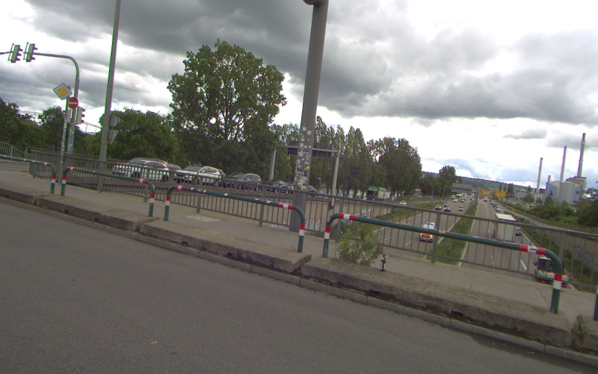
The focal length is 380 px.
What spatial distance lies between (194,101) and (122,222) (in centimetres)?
4826

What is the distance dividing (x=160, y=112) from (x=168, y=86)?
10.7m

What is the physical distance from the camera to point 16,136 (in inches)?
1251

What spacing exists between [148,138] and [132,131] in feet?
5.91

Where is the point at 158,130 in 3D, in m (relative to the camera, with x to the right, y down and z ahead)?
(-14.81, -5.74, 40.33)

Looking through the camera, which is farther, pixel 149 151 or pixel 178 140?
pixel 178 140

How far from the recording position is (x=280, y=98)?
54.0 meters

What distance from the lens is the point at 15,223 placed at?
284 inches

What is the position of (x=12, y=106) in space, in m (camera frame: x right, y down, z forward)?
(-22.88, -6.19, 31.03)

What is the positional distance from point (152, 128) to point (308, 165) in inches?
1354

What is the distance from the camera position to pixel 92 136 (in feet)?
136

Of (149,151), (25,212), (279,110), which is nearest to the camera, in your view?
(25,212)

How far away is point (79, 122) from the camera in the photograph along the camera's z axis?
19.8 metres

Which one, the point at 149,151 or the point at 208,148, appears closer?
the point at 149,151

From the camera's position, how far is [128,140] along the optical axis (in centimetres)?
3964

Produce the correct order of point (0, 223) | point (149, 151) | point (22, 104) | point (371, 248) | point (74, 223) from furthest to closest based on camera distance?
point (149, 151) → point (22, 104) → point (74, 223) → point (0, 223) → point (371, 248)

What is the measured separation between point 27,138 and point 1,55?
37.6 ft

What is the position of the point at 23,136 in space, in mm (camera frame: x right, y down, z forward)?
(-23311, -4125, 32945)

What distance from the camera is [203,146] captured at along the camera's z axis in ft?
185

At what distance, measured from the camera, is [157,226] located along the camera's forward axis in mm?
6998

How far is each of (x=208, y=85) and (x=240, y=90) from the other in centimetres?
428

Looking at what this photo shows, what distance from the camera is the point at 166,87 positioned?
5028cm

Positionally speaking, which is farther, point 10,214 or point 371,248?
point 10,214
